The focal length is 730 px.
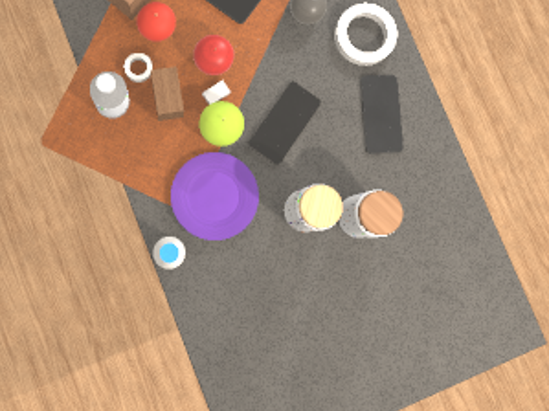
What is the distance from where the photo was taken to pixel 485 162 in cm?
231.0

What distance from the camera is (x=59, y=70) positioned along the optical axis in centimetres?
212.6

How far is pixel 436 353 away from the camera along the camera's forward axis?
4.391 feet

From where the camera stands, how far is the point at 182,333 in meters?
1.27

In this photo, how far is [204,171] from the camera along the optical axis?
1.29m

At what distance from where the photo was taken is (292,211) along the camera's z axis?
1.22 m

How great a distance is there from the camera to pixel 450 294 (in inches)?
53.11

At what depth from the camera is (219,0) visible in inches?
51.45

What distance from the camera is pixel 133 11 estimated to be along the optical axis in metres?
1.25
